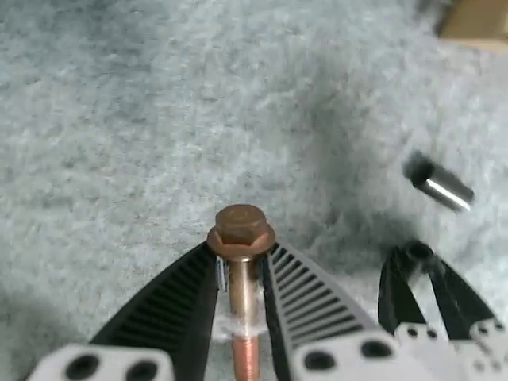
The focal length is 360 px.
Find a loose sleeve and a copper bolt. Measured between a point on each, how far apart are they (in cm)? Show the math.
Loose sleeve: at (439, 187), depth ≈ 21.7 cm
Copper bolt: at (241, 232), depth ≈ 11.2 cm
Difference across the image ≈ 11.7 cm
Depth difference = 21.7 - 11.2 = 10.5 cm
Total distance = √(difference across the image² + depth difference²) = √(11.7² + 10.5²) = 15.7 cm
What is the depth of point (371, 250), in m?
0.243
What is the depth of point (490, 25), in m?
0.158
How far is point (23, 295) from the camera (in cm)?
24.3
